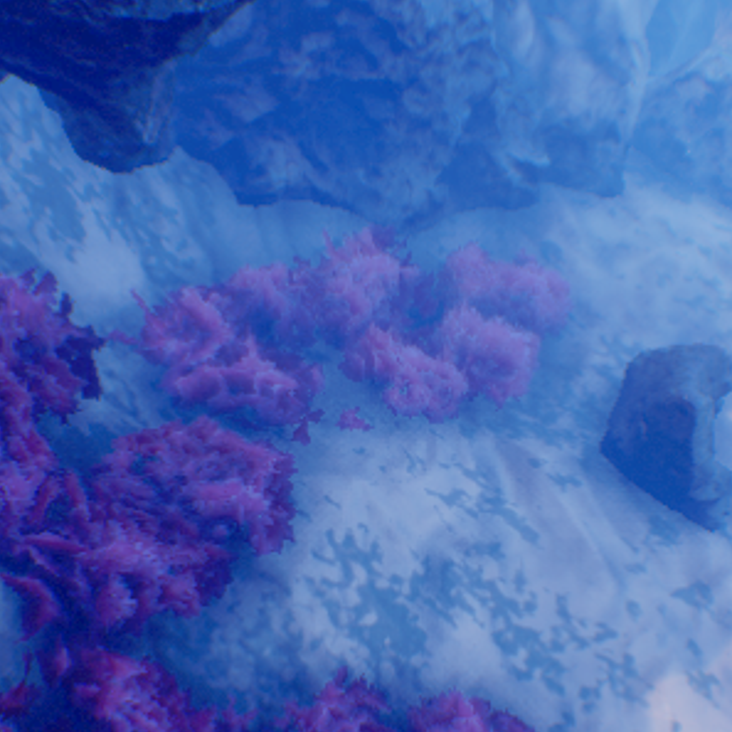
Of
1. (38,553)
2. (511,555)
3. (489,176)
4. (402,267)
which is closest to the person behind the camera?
(38,553)

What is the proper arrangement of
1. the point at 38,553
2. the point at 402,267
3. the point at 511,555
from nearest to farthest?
the point at 38,553, the point at 511,555, the point at 402,267

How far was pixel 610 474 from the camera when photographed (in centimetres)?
931

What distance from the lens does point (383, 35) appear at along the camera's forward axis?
9.79 metres

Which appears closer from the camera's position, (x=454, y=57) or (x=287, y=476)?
(x=287, y=476)

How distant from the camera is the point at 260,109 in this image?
388 inches

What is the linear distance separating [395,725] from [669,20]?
15.0 metres

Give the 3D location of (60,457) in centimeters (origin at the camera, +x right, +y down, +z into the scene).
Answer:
(-241, 76, 631)

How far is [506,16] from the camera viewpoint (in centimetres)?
1134

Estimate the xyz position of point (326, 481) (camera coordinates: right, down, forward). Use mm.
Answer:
(-381, 1202, 7853)

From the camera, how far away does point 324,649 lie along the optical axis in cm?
668

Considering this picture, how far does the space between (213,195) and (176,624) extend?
18.6 ft

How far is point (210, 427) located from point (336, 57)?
5.11m

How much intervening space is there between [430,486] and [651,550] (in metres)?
2.62

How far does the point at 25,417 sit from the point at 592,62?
9.91 metres

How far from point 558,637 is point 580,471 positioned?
2.33 meters

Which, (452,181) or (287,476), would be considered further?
(452,181)

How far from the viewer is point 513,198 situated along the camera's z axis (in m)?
11.8

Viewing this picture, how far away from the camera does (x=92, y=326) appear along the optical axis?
23.9ft

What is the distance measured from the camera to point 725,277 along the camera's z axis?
39.6ft

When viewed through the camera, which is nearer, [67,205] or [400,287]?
[67,205]

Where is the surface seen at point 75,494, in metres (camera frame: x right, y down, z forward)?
(-2.10, 0.96, 5.75)

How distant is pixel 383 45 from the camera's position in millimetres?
9869
